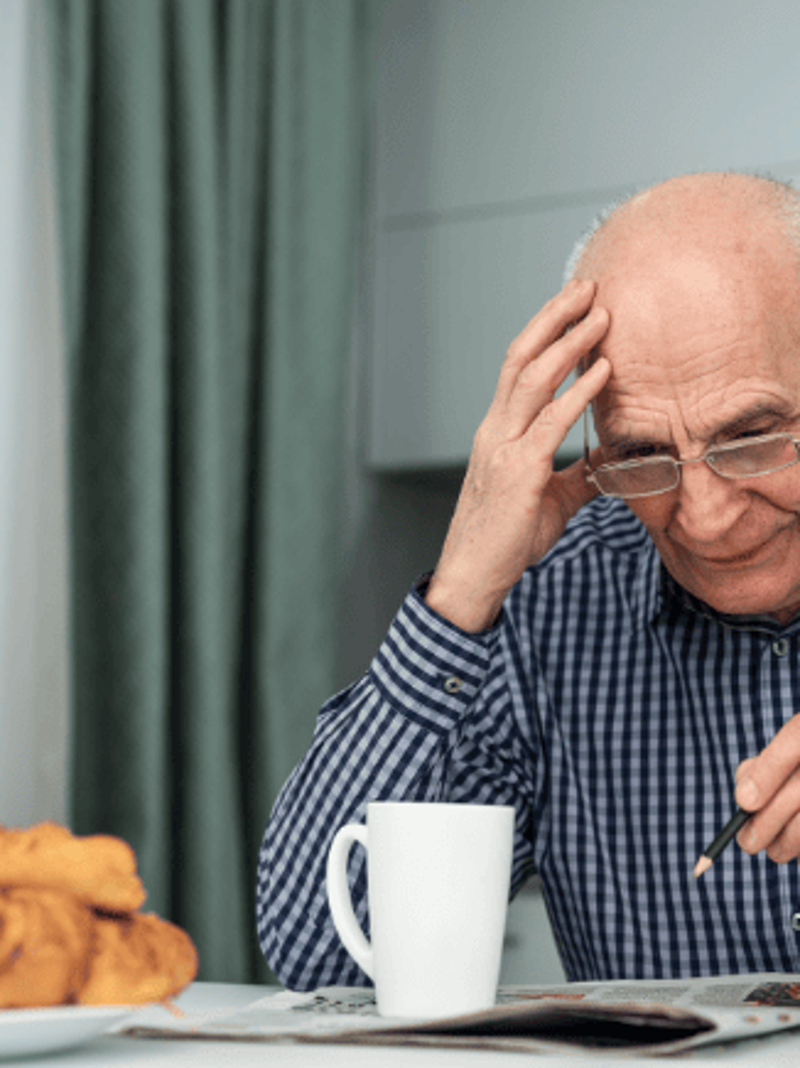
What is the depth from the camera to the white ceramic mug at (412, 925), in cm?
81.0
